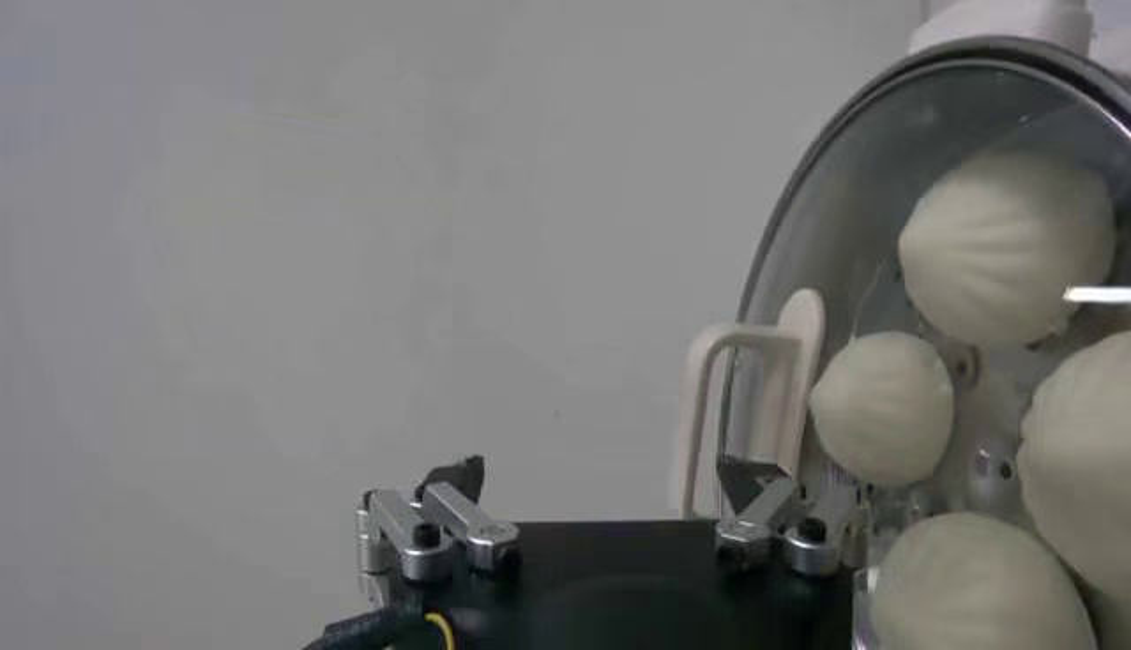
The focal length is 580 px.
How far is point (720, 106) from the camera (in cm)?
56.4
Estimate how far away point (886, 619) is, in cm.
23.6
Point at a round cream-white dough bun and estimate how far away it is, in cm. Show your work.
Location: (1008, 237)
Edge pixels: (1006, 152), (1006, 343)
Apparent size = 343 - 152 = 191 px
Actual size ~ 7.3 cm
Depth = focal length * actual size / apparent size = 580 * 7.3 / 191 = 22.2 cm
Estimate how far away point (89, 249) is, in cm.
55.5
